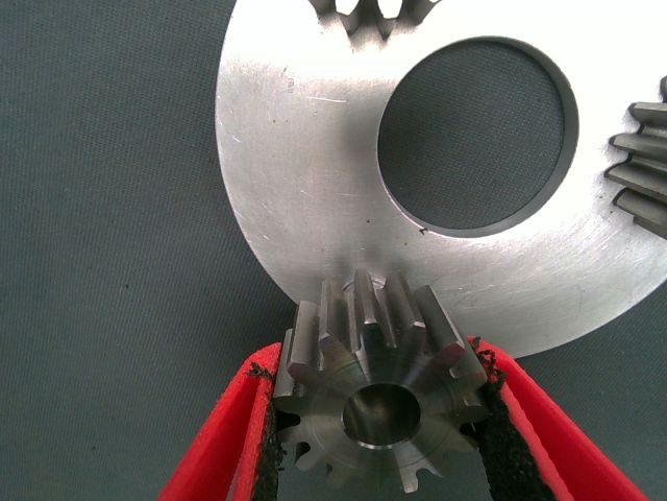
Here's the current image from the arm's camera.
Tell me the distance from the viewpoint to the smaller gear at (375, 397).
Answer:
Approx. 0.083 m.
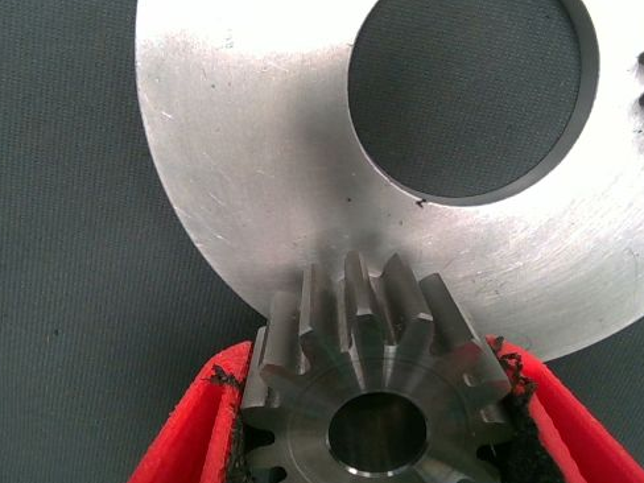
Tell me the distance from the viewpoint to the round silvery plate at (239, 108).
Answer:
Approx. 0.103 m.
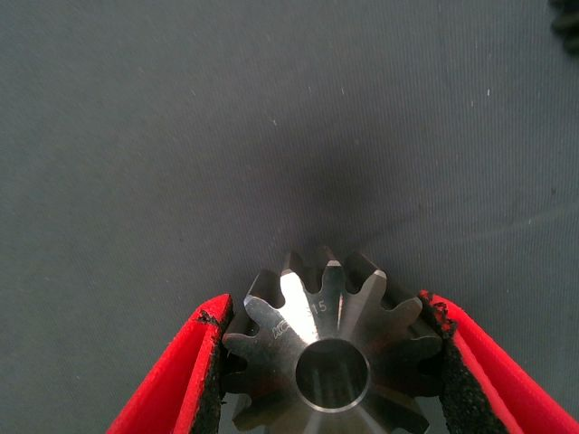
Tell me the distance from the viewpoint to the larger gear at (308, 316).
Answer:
Approx. 0.075 m.
